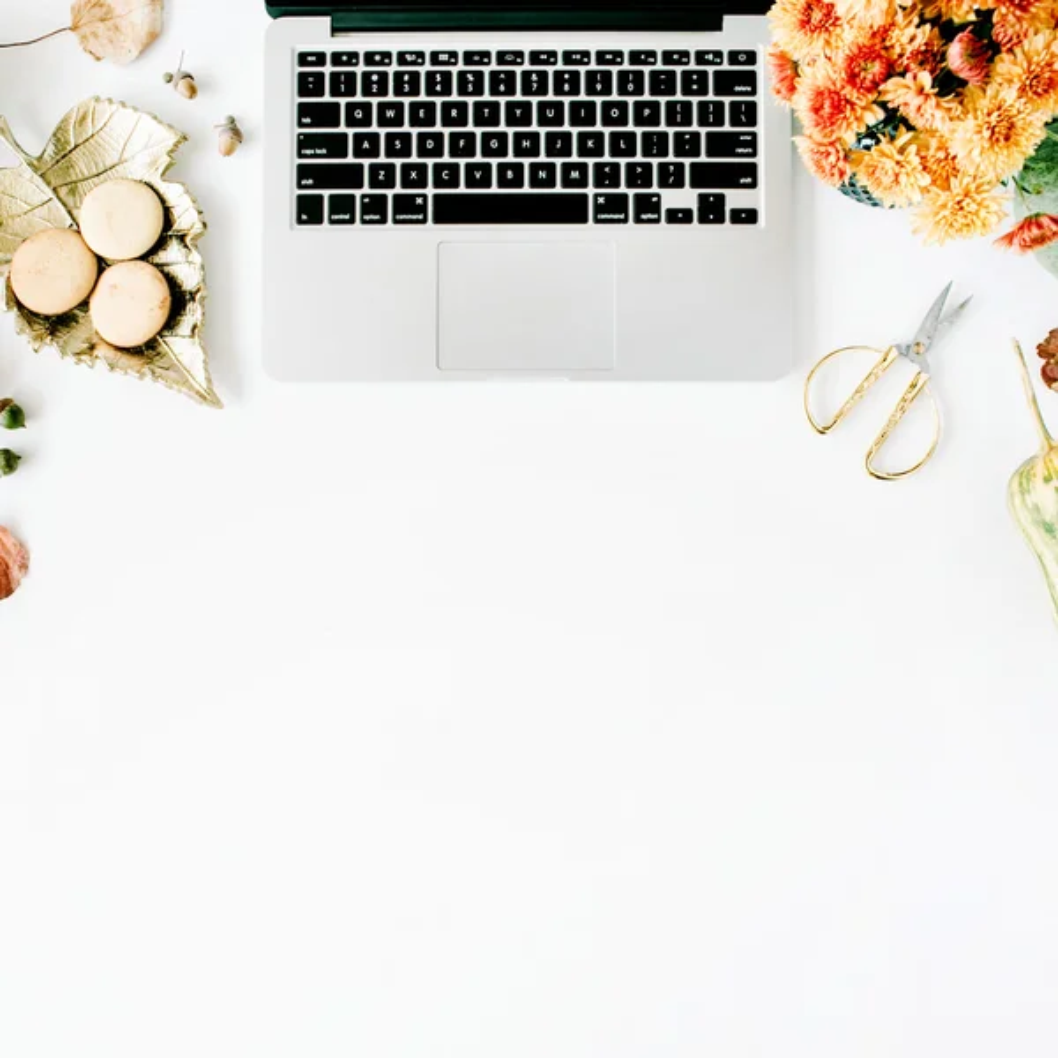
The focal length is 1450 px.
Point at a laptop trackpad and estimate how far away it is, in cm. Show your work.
Location: (526, 305)
Edges: (438, 307), (612, 305)
Apparent size = sqrt((612 - 438)**2 + (307 - 305)**2) = 174 px
Physical size ~ 10.3 cm
Distance from the camera = focal length * physical size / apparent size = 1450 * 10.3 / 174 = 85.8 cm
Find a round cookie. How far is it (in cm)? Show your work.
Location: (53, 272)
Edges: (22, 302), (83, 240)
Apparent size = sqrt((83 - 22)**2 + (302 - 240)**2) = 87 px
Physical size ~ 5.2 cm
Distance from the camera = focal length * physical size / apparent size = 1450 * 5.2 / 87 = 86.7 cm
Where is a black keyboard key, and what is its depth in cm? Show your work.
Location: (510, 208)
Edges: (434, 208), (586, 208)
Apparent size = 586 - 434 = 152 px
Physical size ~ 8.9 cm
Distance from the camera = focal length * physical size / apparent size = 1450 * 8.9 / 152 = 84.9 cm
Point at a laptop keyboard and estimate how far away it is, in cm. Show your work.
Location: (528, 138)
Edges: (298, 138), (757, 138)
Apparent size = 757 - 298 = 459 px
Physical size ~ 27.0 cm
Distance from the camera = focal length * physical size / apparent size = 1450 * 27.0 / 459 = 85.3 cm
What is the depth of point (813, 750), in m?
0.88
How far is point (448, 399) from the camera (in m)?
0.88
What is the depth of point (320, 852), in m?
0.89
